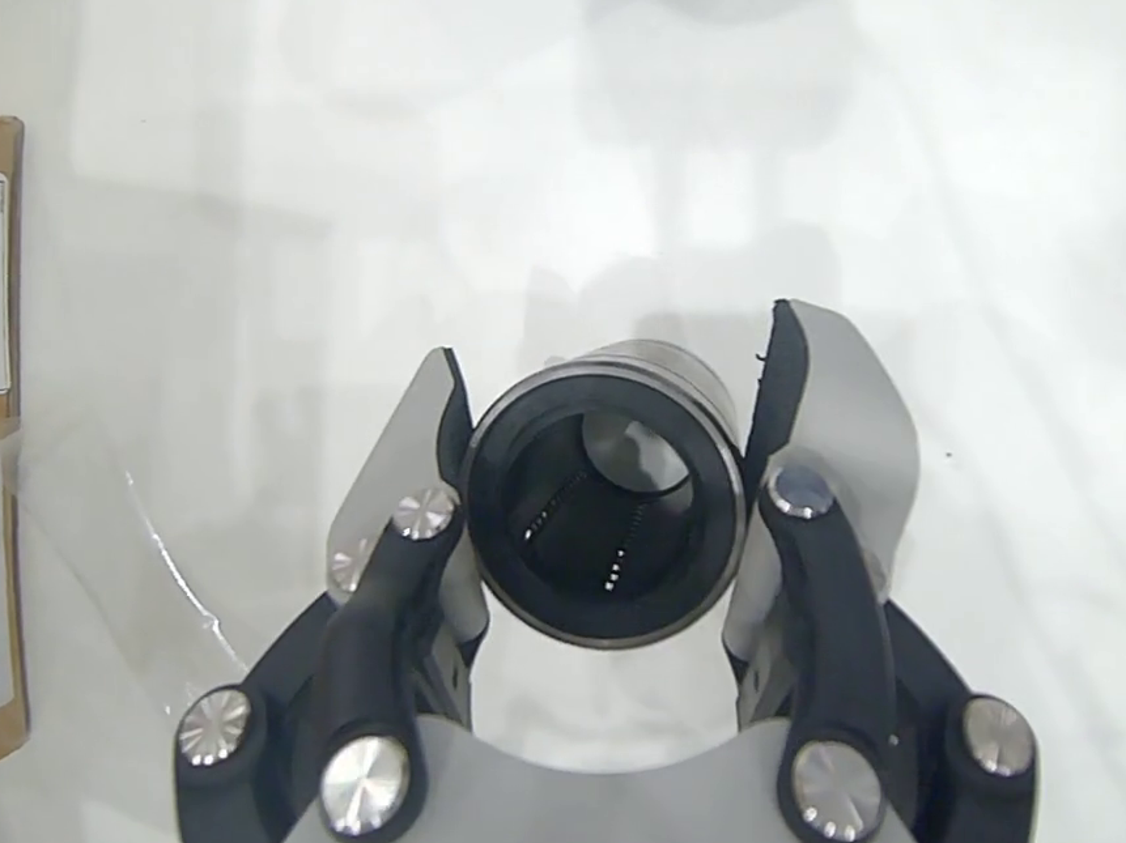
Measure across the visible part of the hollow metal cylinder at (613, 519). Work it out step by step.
Actual size ≈ 4.9 cm
Endpoints: (567, 362), (649, 643)
Size in the image = √((649 − 567)² + (643 − 362)²) = 293 px
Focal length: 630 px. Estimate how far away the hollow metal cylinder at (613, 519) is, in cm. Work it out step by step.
Depth = focal length × actual size / size in the image = 630 × 4.9 / 293 = 10.5 cm
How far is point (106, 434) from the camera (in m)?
0.203
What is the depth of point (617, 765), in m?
0.184
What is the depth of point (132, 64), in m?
0.190
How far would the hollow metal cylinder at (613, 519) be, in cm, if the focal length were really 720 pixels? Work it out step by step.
Depth = focal length × actual size / size in the image = 720 × 4.9 / 293 = 12.0 cm
